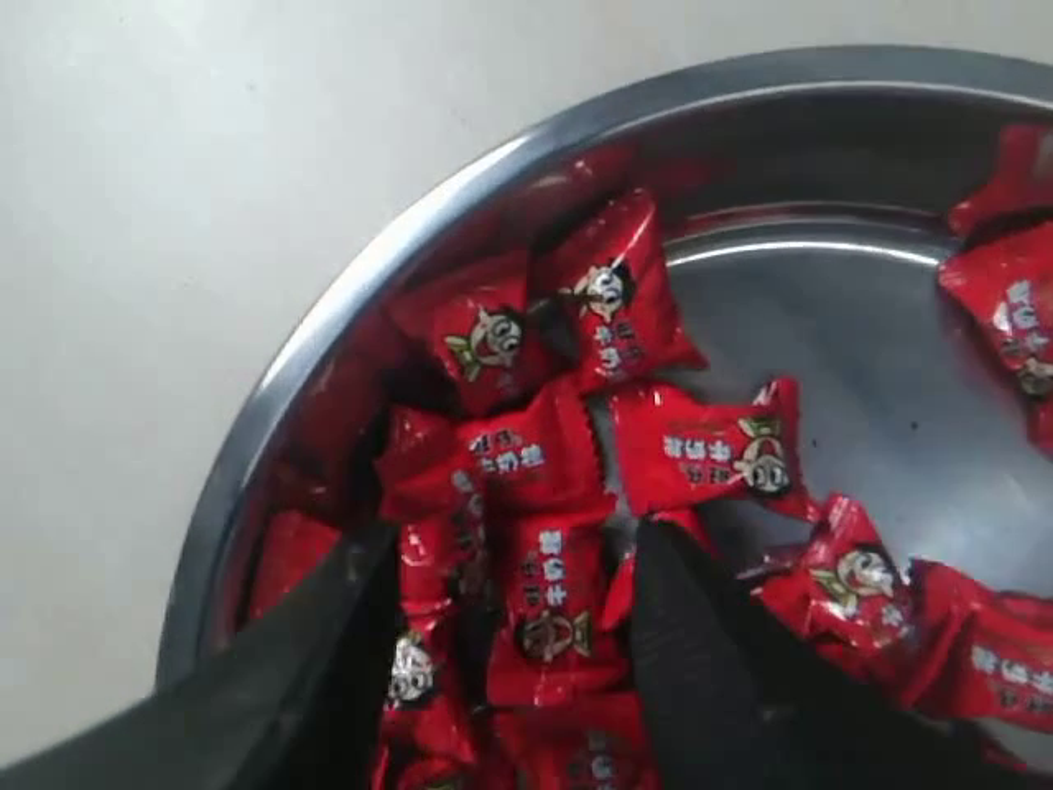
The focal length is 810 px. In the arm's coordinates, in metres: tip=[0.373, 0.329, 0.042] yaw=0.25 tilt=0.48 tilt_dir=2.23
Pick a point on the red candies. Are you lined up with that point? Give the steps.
Red candies: at (553, 601)
Going straight down, the gripper lands at: (554, 540)
Error right in the image ≈ 0.000 m
Error up in the image ≈ -0.011 m
Image right, in the arm's axes = (cos(yaw), sin(yaw)) = (cos(0.25), sin(0.25)) = (0.969, 0.247)
Image up, in the arm's axes = (-sin(yaw), cos(yaw)) = (-0.247, 0.969)
Move = error right × image right + error up × image up = 0.000 × (0.969, 0.247) + (-0.011) × (-0.247, 0.969) = (0.003, -0.011) m
Target = tip + move = (0.373, 0.329) + (0.003, -0.011) = (0.376, 0.318) m
Distance to move = √(0.003² + (-0.011)²) = 0.011 m
Lined up (within 0.02 m)? 0.011 < 0.02, so yes
